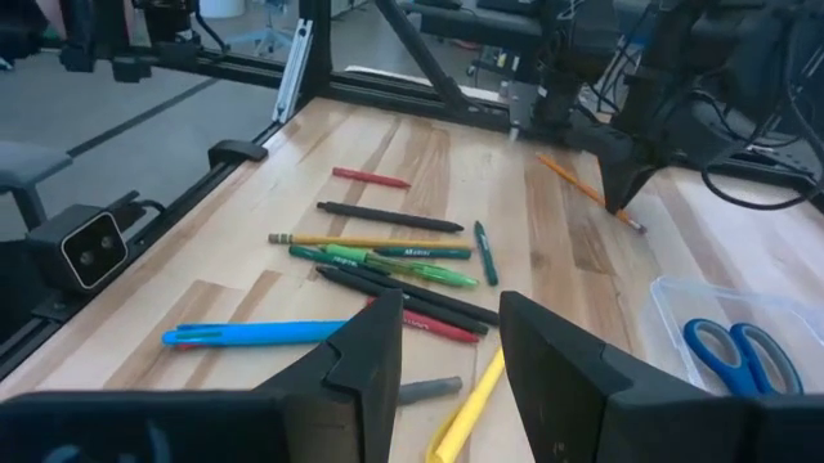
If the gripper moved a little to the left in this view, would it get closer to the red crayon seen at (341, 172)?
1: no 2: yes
2
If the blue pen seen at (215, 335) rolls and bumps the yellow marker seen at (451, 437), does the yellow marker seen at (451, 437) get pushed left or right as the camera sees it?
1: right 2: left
1
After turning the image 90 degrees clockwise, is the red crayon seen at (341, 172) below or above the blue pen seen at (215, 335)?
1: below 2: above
1
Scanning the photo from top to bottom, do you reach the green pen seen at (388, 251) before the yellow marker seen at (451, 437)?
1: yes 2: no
1
